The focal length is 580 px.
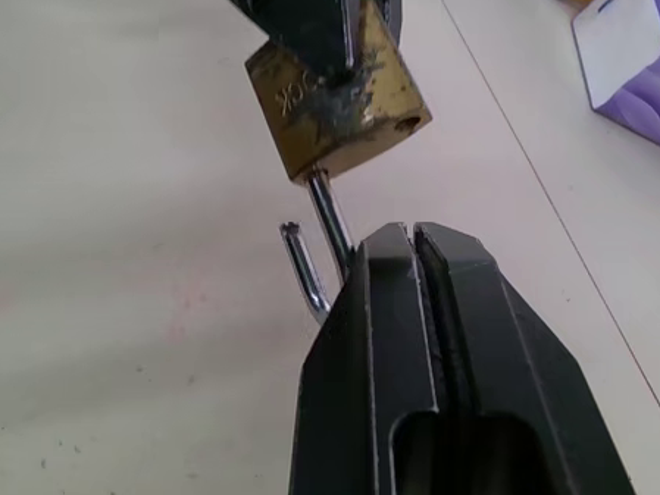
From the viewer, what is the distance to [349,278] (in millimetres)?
80

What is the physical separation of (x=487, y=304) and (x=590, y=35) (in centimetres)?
34.2

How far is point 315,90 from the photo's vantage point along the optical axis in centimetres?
9.8

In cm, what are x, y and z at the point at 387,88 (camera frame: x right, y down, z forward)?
(0.9, -2.6, 9.4)

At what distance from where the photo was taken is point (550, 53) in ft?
1.174

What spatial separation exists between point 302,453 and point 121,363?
0.108 meters

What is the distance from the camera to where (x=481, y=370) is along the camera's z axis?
0.062 metres

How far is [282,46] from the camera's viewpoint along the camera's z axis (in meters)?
0.094

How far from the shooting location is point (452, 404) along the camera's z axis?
0.202 feet

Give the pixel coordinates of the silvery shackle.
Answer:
(322, 240)

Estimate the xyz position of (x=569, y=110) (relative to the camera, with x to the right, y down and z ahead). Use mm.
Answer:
(140, -80, 332)

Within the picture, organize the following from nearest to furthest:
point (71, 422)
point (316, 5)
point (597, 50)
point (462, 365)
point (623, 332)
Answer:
point (462, 365), point (316, 5), point (71, 422), point (623, 332), point (597, 50)

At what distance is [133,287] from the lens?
16.6cm

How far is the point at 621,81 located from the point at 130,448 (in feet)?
1.020

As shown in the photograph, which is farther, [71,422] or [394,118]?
[71,422]

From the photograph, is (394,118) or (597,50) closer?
(394,118)

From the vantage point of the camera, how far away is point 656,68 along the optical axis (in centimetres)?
30.9

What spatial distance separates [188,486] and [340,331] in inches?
3.84
